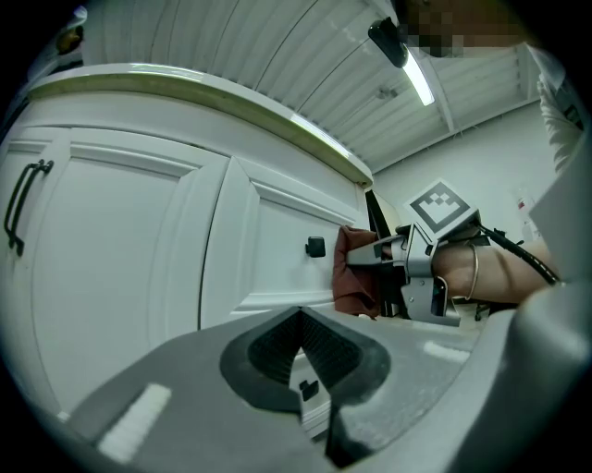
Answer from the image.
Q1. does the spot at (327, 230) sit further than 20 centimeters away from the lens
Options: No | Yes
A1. Yes

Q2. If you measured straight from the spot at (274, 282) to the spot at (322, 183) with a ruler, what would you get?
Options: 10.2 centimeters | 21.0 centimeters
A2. 21.0 centimeters

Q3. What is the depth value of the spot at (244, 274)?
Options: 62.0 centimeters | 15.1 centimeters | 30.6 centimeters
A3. 15.1 centimeters

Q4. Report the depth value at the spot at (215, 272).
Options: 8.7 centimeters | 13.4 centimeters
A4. 13.4 centimeters

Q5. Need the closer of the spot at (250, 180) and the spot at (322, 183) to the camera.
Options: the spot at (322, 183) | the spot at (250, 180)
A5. the spot at (250, 180)

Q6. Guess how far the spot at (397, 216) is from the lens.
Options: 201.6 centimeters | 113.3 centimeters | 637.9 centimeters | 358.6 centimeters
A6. 201.6 centimeters

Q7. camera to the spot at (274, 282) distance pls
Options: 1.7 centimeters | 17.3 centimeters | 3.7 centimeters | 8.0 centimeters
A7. 17.3 centimeters

